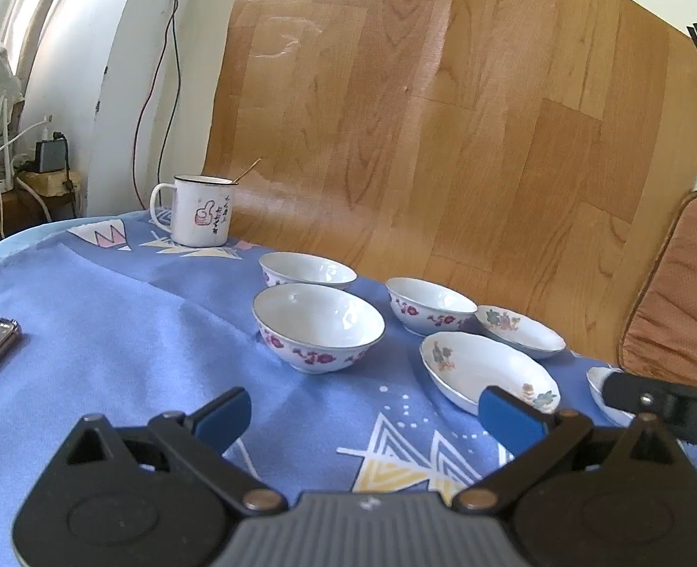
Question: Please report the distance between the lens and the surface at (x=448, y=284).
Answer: Around 48.8 cm

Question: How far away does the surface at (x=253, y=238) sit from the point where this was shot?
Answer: Around 52.5 cm

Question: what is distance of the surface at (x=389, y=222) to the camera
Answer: Around 51.0 cm

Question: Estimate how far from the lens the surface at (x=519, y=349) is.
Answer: Around 33.8 cm

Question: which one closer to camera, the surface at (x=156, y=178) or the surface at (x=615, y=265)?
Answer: The surface at (x=615, y=265)

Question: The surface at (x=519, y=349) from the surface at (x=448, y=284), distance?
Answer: Around 16.7 cm

